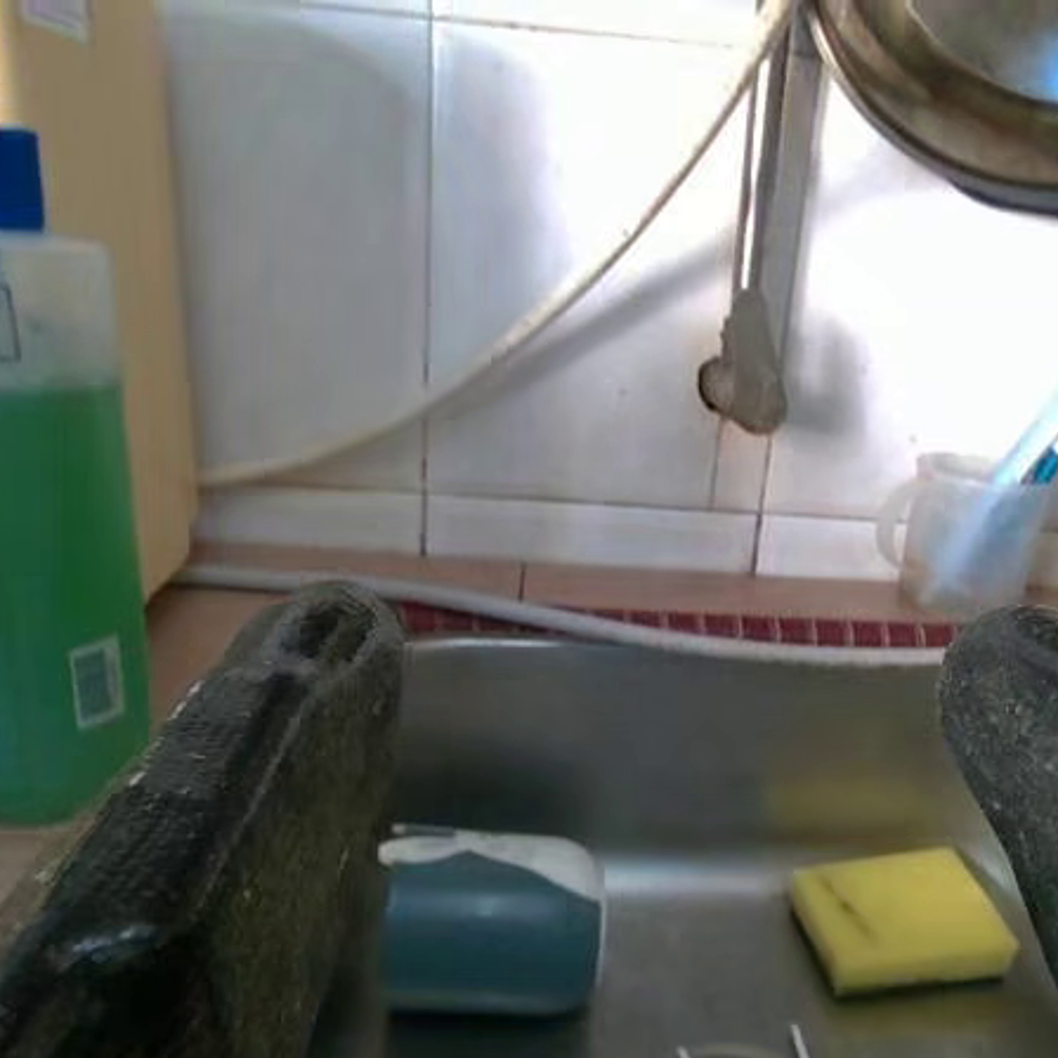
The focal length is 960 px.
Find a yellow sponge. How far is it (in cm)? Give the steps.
Pixel: (903, 919)
Edge pixels: (807, 932), (995, 909)
Apparent size = sqrt((995 - 807)**2 + (932 - 909)**2) = 189 px
True size ~ 9.9 cm
Distance from the camera = focal length * true size / apparent size = 960 * 9.9 / 189 = 50.3 cm
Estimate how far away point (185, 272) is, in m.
0.479
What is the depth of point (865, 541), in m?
0.550
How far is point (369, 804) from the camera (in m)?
0.093
